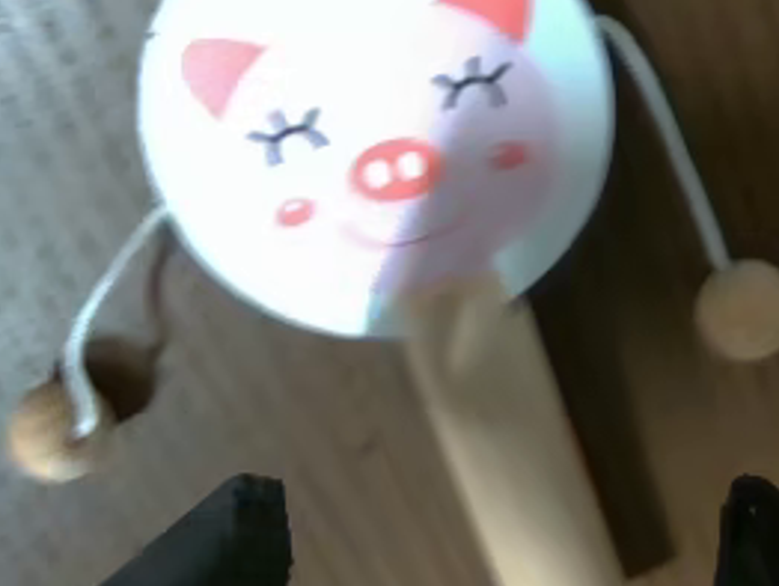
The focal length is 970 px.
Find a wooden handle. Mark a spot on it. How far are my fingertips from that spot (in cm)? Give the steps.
Where the fingertips would meet: pixel (472, 530), depth ≈ 9.5 cm
Wooden handle: pixel (480, 361), depth ≈ 11.7 cm
Forward = object depth - fingertip depth = 11.7 - 9.5 = 2.2 cm
Right of the fingertips ≈ 0.1 cm
Down from the fingertips ≈ -1.3 cm
Straight-line distance = √(forward² + right² + down²) = √(2.2² + 0.1² + (-1.3)²) = 2.6 cm
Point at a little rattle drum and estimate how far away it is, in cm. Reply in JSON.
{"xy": [379, 87], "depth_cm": 10.6}
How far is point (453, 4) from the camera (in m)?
0.104
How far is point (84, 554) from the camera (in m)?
0.131
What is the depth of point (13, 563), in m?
0.131
